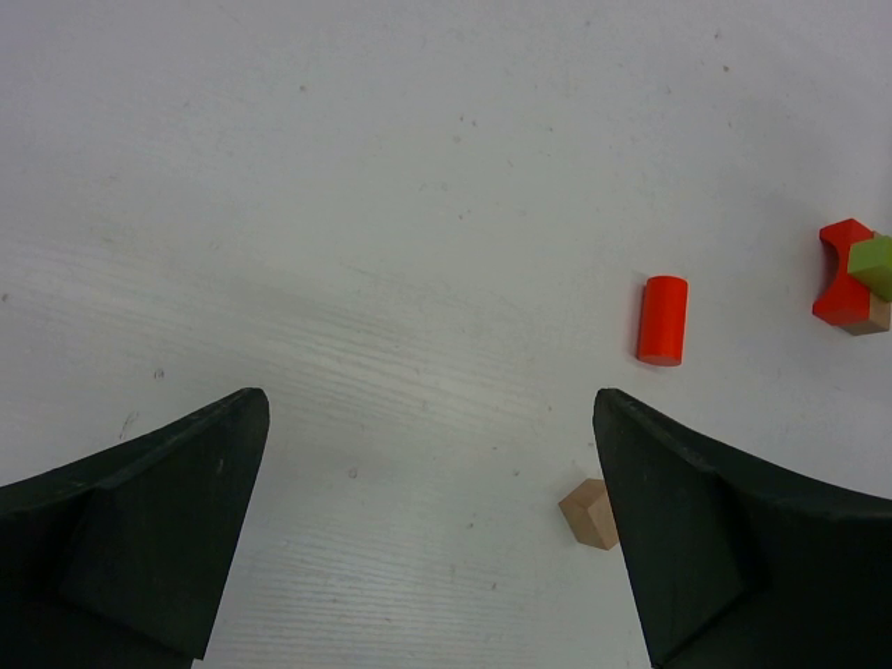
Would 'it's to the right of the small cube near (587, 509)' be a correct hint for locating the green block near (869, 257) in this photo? Yes.
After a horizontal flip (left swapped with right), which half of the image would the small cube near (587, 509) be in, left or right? Left.
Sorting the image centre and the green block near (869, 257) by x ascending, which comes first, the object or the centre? The centre.
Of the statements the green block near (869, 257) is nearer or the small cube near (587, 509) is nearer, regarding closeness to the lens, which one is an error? The green block is nearer.
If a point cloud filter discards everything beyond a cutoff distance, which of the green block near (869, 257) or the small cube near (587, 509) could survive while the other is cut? The small cube.
